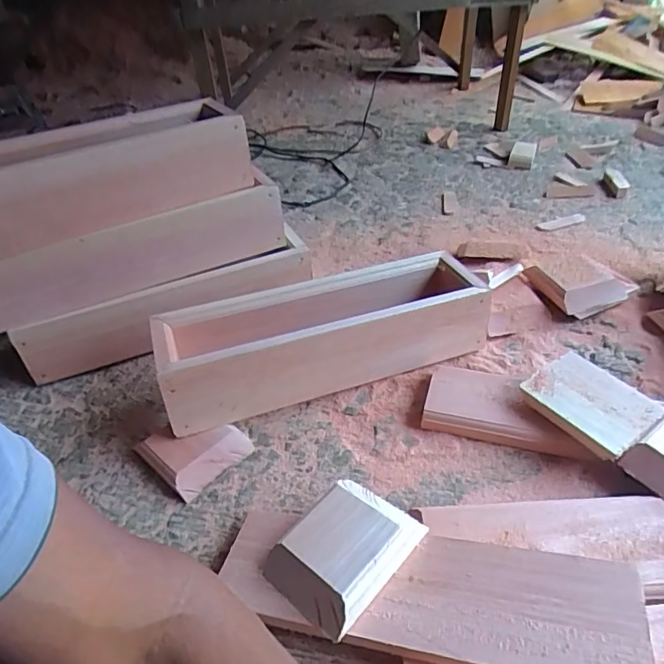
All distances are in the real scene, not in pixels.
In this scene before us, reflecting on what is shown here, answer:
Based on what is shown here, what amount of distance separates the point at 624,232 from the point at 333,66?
1.521 m

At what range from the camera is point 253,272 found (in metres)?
0.859

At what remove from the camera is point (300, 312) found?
750 millimetres

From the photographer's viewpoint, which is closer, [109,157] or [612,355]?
[109,157]

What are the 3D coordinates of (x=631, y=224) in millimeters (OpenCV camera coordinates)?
(626, -225, 1069)

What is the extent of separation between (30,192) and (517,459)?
0.725m

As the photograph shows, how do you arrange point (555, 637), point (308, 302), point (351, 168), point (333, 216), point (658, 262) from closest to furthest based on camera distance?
point (555, 637) → point (308, 302) → point (658, 262) → point (333, 216) → point (351, 168)

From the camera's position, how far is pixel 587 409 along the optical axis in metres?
0.634

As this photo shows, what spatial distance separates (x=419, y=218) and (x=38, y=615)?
106.5 cm

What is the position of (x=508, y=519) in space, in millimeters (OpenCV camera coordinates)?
(191, 204, 555)

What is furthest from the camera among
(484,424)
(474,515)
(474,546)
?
(484,424)

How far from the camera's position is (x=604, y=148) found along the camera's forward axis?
4.702ft

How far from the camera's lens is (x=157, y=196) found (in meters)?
0.738

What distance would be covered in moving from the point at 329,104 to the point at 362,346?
1.400 metres

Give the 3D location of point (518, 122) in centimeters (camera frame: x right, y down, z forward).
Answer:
(59.9, -67.2, 164.0)

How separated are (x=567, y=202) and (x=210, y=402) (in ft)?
3.075

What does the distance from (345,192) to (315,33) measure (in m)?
1.453

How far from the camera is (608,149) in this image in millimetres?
1427

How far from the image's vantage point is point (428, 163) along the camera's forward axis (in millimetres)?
1398

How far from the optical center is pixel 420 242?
3.584 feet

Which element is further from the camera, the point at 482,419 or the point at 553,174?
the point at 553,174

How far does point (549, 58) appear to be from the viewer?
1.886 meters

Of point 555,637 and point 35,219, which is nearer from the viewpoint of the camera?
point 555,637
